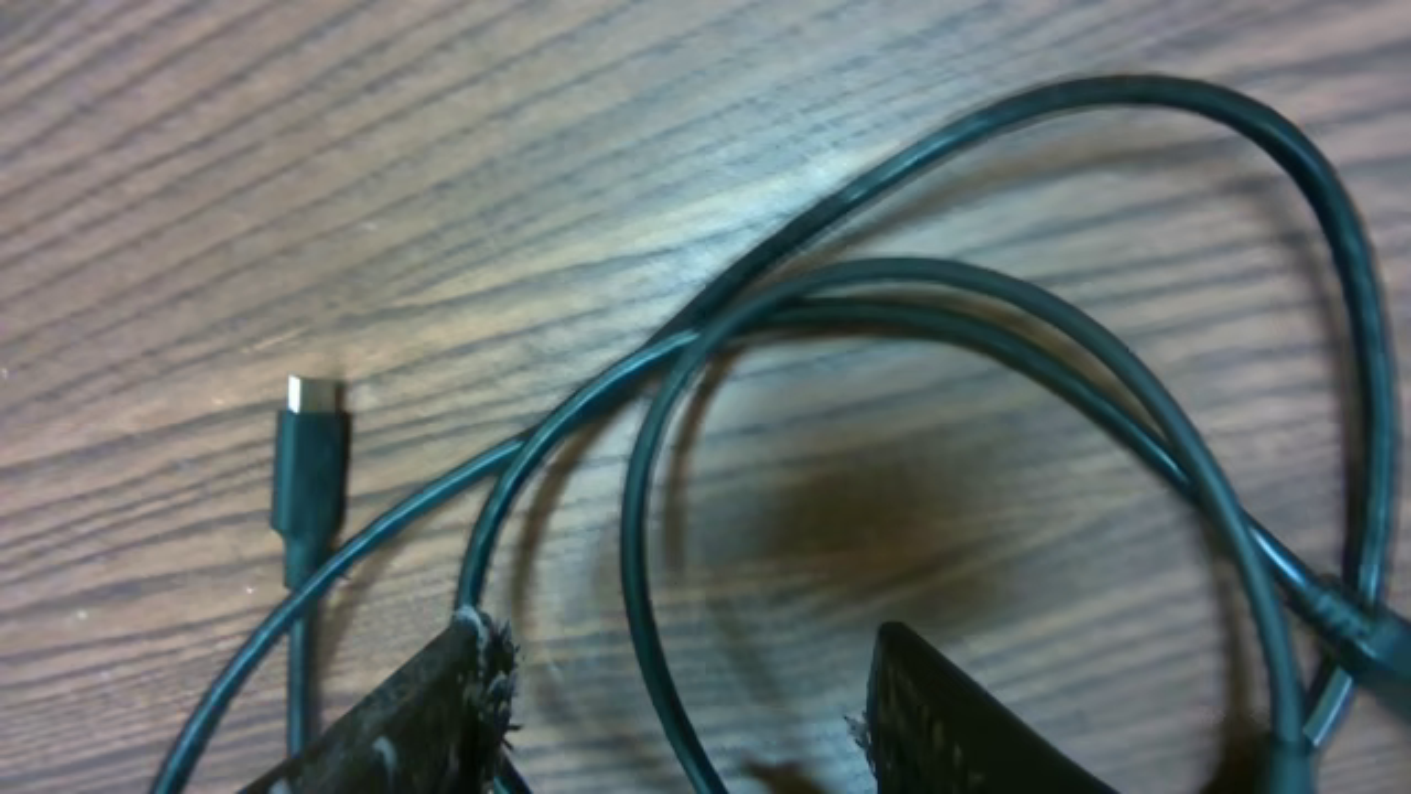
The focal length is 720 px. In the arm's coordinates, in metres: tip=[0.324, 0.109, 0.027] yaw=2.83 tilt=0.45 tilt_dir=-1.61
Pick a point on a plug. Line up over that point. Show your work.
Plug: at (309, 451)
Where the gripper would land: (726, 583)
Gap right in the picture ~ -0.082 m
Gap up in the picture ~ 0.023 m
Picture right, in the arm's axes = (cos(yaw), sin(yaw)) = (cos(2.83), sin(2.83)) = (-0.952, 0.307)
Picture up, in the arm's axes = (-sin(yaw), cos(yaw)) = (-0.307, -0.952)
Move = gap right * picture right + gap up * picture up = -0.082 * (-0.952, 0.307) + 0.023 * (-0.307, -0.952) = (0.071, -0.047) m
New position = tip + move = (0.324, 0.109) + (0.071, -0.047) = (0.395, 0.062) m
Distance to move = sqrt(0.071**2 + (-0.047)**2) = 0.085 m
Lined up before the move (within 0.02 m)? 0.085 >= 0.02, so no
